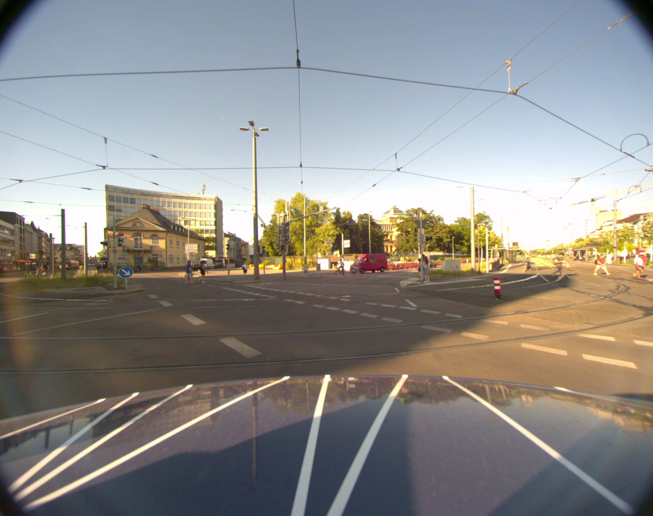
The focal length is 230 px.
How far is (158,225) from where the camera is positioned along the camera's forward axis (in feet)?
164

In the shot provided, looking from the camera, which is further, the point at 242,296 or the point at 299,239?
the point at 299,239

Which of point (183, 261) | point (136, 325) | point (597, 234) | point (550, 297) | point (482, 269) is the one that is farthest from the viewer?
point (183, 261)

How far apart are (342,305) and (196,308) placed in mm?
5415

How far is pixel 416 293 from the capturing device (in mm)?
11070

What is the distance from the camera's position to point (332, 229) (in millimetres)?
61479

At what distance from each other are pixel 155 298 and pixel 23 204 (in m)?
11.6

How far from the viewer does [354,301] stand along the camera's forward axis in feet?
30.4

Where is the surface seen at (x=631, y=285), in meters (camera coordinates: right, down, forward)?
(16.89, 1.36, 12.75)

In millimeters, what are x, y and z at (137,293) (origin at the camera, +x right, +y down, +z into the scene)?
(-10168, 1781, 12234)

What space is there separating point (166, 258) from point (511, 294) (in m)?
60.4

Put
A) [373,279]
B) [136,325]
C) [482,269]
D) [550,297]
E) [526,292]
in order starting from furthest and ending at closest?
1. [482,269]
2. [373,279]
3. [526,292]
4. [550,297]
5. [136,325]

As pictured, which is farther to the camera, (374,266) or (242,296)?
(374,266)

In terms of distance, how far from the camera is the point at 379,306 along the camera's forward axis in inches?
328

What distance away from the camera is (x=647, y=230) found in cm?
2619

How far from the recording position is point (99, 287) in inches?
641

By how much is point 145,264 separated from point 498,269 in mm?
58718

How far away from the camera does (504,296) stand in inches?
384

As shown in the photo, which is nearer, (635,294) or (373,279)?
(635,294)

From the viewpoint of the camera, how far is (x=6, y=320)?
7.18 metres

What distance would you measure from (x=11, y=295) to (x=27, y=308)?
7.19 metres

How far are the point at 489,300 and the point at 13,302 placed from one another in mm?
21188

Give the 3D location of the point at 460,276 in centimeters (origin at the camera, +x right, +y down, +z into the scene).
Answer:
(1127, 135, 1949)
